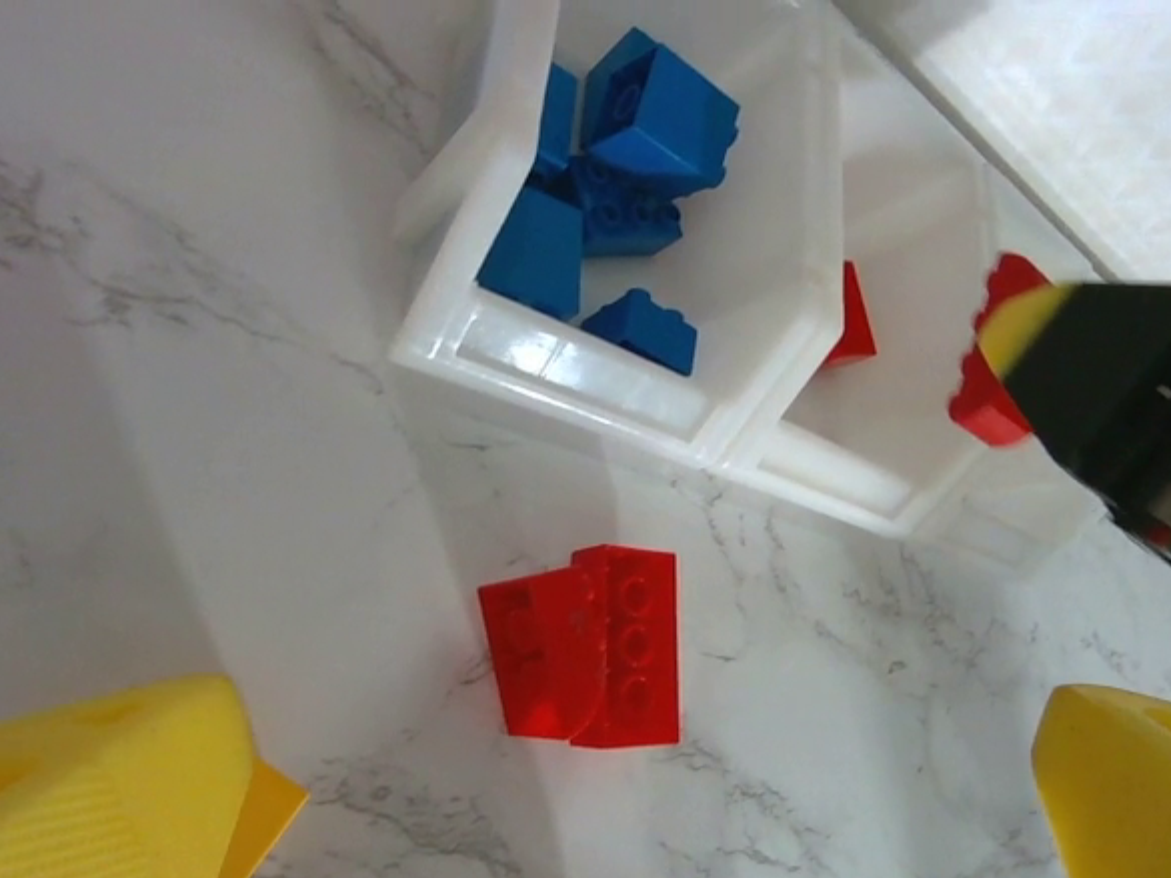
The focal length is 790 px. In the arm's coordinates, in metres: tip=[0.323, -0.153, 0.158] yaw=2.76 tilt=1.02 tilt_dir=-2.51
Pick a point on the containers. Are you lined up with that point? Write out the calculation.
Containers: pixel (579, 383)
Going straight down, the gripper lands at: (275, 710)
Error right in the picture ~ 0.064 m
Error up in the picture ~ 0.099 m
Picture right, in the arm's axes = (cos(yaw), sin(yaw)) = (cos(2.76), sin(2.76)) = (-0.928, 0.372)
Picture up, in the arm's axes = (-sin(yaw), cos(yaw)) = (-0.372, -0.928)
Move = error right * picture right + error up * picture up = 0.064 * (-0.928, 0.372) + 0.099 * (-0.372, -0.928) = (-0.096, -0.068) m
Target = tip + move = (0.323, -0.153) + (-0.096, -0.068) = (0.227, -0.221) m
Distance to move = sqrt((-0.096)**2 + (-0.068)**2) = 0.118 m
Lined up (within 0.02 m)? 0.118 >= 0.02, so no
